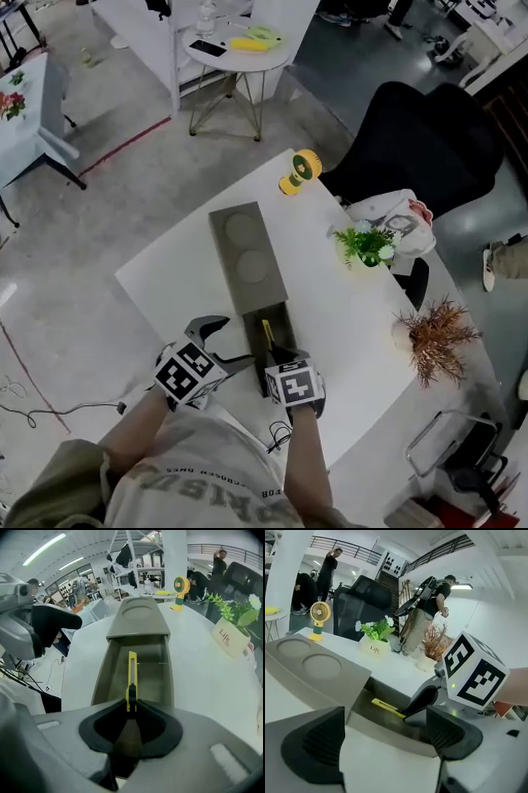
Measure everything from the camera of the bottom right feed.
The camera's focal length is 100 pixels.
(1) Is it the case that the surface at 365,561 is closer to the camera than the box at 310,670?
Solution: No.
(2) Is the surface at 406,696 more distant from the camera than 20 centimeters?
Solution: Yes.
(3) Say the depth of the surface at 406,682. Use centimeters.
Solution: 40.1 centimeters.
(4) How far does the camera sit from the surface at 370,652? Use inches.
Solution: 17.3 inches.
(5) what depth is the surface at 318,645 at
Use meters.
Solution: 0.224 meters.
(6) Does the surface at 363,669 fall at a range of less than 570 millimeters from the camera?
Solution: Yes.
